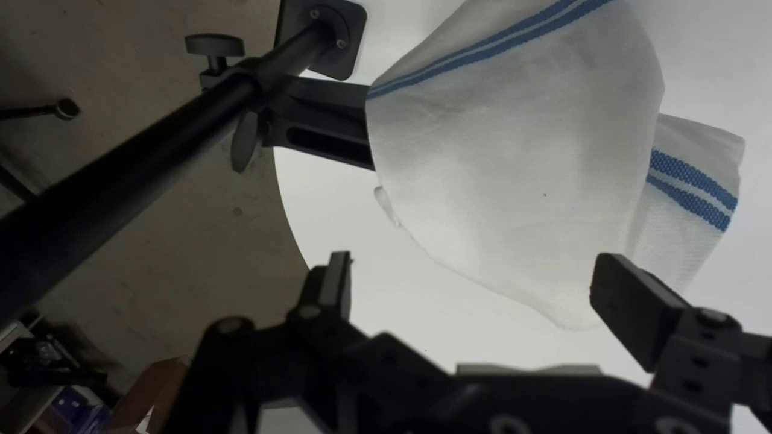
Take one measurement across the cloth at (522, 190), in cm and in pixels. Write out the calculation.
Real size ≈ 13.6 cm
Endpoints: (440, 264), (659, 69)
Apparent size = √((659 - 440)² + (264 - 69)²) = 293 px
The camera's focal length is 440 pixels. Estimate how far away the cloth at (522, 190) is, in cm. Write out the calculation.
Distance = focal length × real size / apparent size = 440 × 13.6 / 293 = 20.4 cm
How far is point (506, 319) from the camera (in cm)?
59.4
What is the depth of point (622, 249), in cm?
18.7
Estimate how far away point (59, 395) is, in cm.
229.0
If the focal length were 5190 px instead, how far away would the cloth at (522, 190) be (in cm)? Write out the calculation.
Distance = focal length × real size / apparent size = 5190 × 13.6 / 293 = 240.9 cm
